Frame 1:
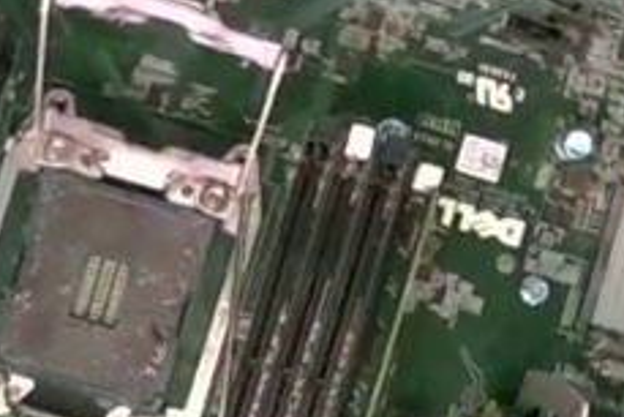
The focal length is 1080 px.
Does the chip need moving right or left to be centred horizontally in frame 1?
Right
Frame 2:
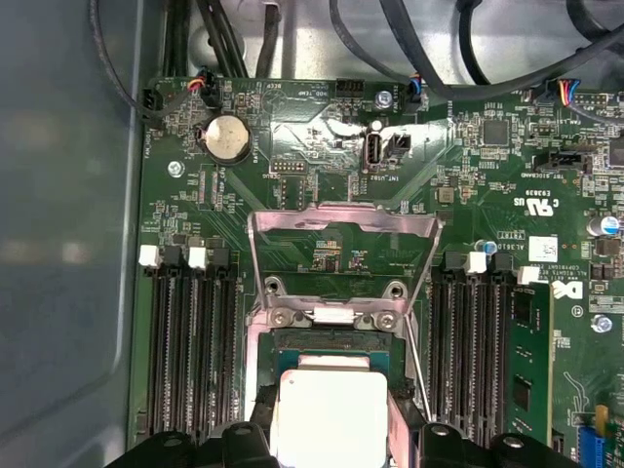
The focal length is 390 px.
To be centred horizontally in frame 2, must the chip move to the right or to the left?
Left
